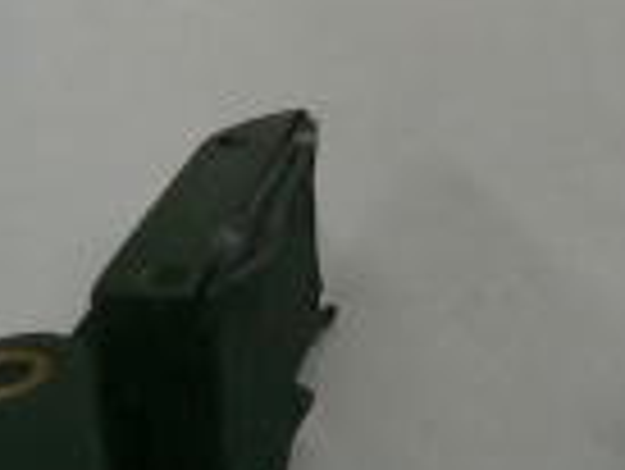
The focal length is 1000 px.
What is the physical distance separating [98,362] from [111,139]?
0.061m

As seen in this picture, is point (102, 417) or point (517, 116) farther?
point (517, 116)

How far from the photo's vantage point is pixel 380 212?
0.118 meters

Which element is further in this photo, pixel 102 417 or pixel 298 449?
pixel 298 449

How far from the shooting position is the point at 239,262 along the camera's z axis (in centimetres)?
7.3

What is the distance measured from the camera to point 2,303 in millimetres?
122

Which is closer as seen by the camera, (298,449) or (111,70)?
(298,449)

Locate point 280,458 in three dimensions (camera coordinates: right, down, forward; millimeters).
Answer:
(-2, 18, 83)

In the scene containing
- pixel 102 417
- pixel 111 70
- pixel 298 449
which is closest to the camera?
pixel 102 417

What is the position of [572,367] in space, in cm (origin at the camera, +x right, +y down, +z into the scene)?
(2.8, 1.4, 10.6)

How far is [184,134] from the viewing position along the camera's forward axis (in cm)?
12.7

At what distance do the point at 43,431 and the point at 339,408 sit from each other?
0.049 metres

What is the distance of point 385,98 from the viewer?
4.89 inches

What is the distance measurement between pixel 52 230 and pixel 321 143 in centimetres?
3.3

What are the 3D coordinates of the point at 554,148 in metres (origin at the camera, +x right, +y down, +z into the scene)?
(0.029, -0.010, 0.117)

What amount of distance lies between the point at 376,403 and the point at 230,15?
0.183 ft

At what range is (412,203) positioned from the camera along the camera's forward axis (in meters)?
0.117

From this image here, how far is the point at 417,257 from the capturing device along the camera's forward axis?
0.376ft

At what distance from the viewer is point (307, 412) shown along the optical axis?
0.109 metres

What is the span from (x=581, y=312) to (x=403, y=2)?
0.048 metres

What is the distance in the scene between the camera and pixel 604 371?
0.345ft

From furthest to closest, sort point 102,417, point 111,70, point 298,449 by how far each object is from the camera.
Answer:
point 111,70, point 298,449, point 102,417
